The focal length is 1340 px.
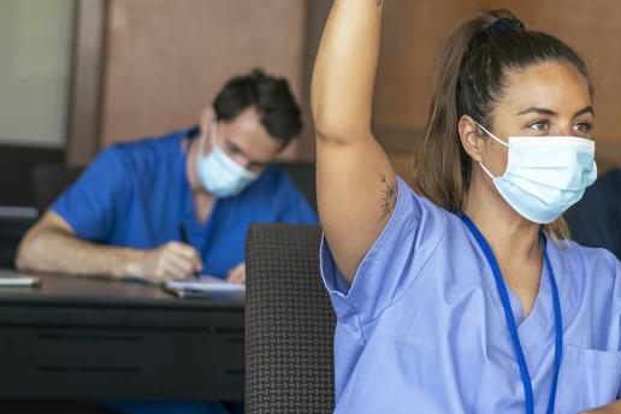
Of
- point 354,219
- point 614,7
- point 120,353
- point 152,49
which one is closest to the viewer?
point 354,219

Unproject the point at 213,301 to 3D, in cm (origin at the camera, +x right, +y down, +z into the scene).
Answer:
(-19, 19, 271)

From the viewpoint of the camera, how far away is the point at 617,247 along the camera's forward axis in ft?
12.3

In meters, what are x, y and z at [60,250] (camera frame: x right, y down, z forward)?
(-0.59, 0.10, 3.21)

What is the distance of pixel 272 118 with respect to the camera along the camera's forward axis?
10.8 feet

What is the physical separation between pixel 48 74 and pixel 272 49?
959 millimetres

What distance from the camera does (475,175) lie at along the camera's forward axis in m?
1.84

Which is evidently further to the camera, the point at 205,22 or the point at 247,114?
the point at 205,22

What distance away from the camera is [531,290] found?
1.76 m

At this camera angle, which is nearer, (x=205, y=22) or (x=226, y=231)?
(x=226, y=231)

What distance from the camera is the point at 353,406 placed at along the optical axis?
163 cm

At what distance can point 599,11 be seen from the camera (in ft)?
21.8

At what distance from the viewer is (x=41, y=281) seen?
2924 millimetres

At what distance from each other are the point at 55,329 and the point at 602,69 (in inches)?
180

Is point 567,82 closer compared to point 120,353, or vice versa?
point 567,82

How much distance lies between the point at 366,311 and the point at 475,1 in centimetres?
507

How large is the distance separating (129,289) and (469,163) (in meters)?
1.18

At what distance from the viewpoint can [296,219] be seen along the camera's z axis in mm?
3468

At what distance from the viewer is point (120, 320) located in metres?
2.67

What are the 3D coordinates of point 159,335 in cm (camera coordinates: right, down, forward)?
(-30, 25, 270)

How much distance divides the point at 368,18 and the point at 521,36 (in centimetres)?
36

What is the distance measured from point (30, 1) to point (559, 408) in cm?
448

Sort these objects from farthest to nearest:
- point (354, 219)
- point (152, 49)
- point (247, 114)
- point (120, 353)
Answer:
1. point (152, 49)
2. point (247, 114)
3. point (120, 353)
4. point (354, 219)
